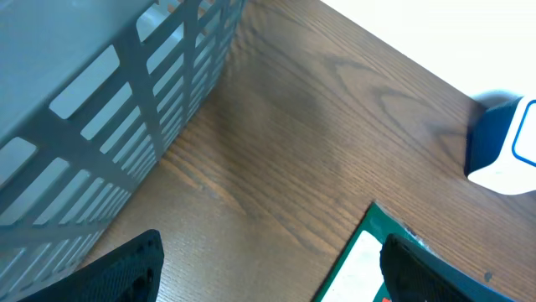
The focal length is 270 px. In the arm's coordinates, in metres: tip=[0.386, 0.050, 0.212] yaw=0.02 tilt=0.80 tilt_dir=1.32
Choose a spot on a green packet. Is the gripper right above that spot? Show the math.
Green packet: pixel (354, 283)
Where the gripper would land: (214, 241)
Error right in the picture ≈ 0.166 m
Error up in the picture ≈ -0.047 m
Picture right, in the arm's axes = (cos(yaw), sin(yaw)) = (cos(0.02), sin(0.02)) = (1.000, 0.020)
Picture up, in the arm's axes = (-sin(yaw), cos(yaw)) = (-0.020, 1.000)
Move = error right × picture right + error up × picture up = 0.166 × (1.000, 0.020) + (-0.047) × (-0.020, 1.000) = (0.167, -0.044) m
Target = tip + move = (0.386, 0.050) + (0.167, -0.044) = (0.553, 0.006) m
Length of the move = √(0.167² + (-0.044)²) = 0.173 m
Lined up (within 0.02 m)? 0.173 ≥ 0.02, so no
